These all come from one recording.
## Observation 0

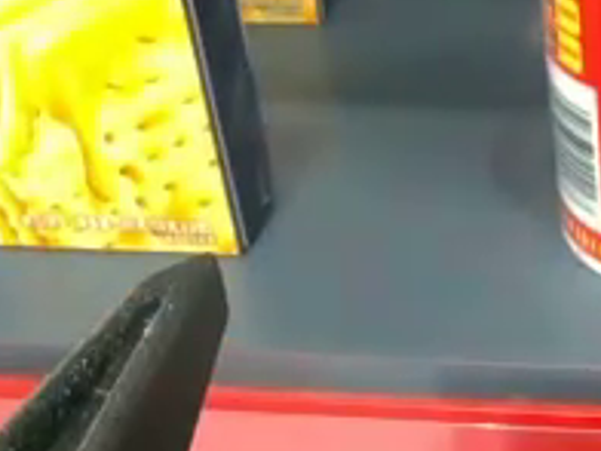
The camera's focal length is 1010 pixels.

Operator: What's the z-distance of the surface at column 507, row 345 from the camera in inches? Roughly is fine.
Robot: 9 inches
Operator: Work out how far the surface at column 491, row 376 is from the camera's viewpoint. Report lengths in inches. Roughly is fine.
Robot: 9 inches
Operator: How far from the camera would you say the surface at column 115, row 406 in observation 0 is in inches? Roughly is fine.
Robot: 4 inches
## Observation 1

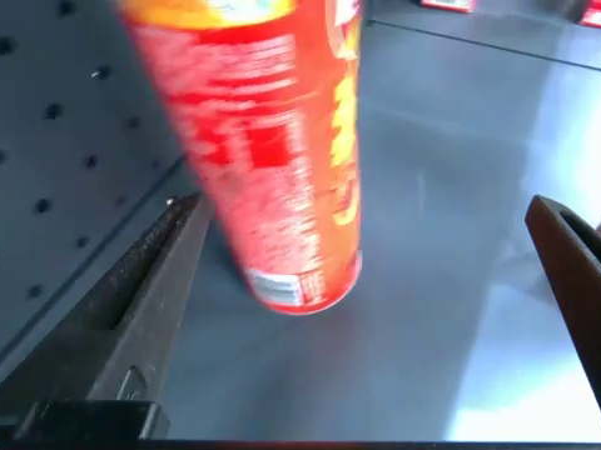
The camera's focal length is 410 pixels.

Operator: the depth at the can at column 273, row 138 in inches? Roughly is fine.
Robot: 4 inches
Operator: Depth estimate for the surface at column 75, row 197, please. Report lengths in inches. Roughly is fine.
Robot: 7 inches
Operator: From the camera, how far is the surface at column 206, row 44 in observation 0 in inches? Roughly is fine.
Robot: 10 inches
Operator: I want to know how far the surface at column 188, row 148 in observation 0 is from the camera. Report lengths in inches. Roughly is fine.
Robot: 10 inches
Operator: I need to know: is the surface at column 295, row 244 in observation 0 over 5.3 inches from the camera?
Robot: yes
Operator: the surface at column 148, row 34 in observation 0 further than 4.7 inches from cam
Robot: yes
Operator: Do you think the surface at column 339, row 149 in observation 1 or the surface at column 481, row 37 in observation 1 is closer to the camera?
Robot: the surface at column 339, row 149 in observation 1
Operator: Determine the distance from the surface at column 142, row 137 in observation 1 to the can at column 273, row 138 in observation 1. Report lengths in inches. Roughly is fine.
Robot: 4 inches
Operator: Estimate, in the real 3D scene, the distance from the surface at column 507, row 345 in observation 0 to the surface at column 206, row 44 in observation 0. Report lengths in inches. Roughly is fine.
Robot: 4 inches
